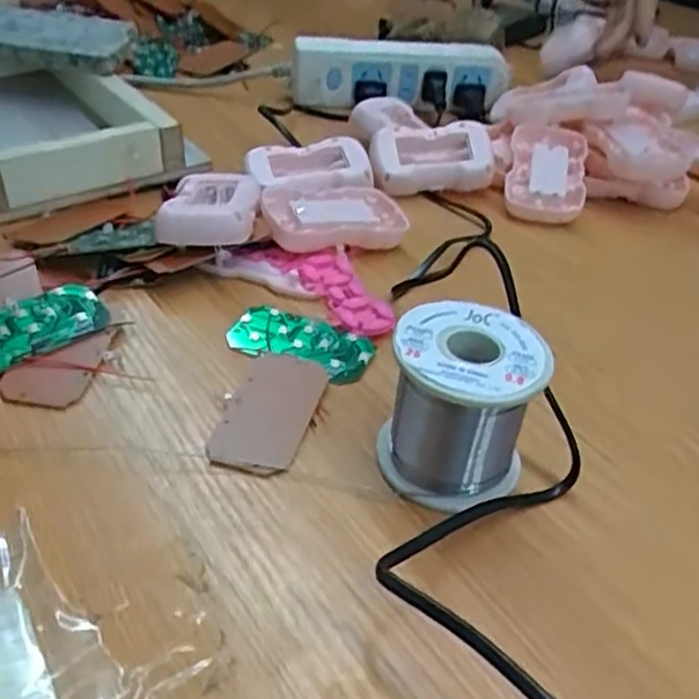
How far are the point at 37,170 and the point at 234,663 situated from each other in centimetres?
34.2

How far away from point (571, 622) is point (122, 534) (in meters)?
0.170

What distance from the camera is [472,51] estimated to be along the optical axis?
2.174 feet

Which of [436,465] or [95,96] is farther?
[95,96]

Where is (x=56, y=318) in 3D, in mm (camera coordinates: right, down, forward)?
(-147, -15, 374)

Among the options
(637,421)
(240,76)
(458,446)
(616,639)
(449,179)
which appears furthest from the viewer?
(240,76)

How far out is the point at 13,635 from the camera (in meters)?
0.244

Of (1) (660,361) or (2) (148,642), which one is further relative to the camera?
(1) (660,361)

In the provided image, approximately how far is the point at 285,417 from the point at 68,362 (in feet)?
0.362

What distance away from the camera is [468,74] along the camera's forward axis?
664 mm

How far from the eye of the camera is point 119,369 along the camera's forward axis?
1.184 ft

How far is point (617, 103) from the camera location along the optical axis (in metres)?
0.550

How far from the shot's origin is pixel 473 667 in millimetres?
254

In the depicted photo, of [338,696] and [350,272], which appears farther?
[350,272]

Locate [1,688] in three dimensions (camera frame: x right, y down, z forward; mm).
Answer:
(-106, 103, 228)

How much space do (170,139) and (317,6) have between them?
608 mm

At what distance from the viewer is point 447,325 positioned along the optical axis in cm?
30.4

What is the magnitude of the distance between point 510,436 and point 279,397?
107mm

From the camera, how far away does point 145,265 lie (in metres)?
0.419

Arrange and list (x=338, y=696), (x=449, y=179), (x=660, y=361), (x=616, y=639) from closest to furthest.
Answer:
(x=338, y=696) → (x=616, y=639) → (x=660, y=361) → (x=449, y=179)

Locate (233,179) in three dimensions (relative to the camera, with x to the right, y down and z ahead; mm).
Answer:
(-73, -107, 471)

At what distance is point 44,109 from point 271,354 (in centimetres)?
37.2

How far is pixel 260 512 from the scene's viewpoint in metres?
0.302
